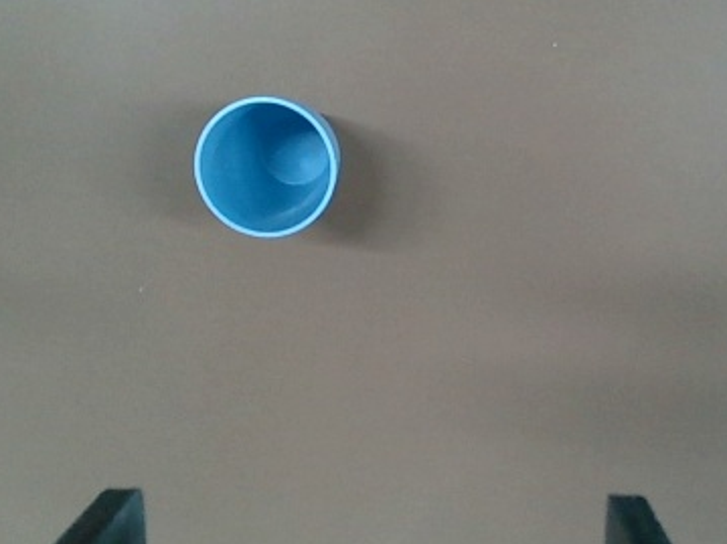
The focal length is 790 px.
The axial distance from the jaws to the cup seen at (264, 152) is 384 mm.
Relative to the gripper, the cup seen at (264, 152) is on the left.
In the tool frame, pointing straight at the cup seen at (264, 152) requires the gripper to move up.
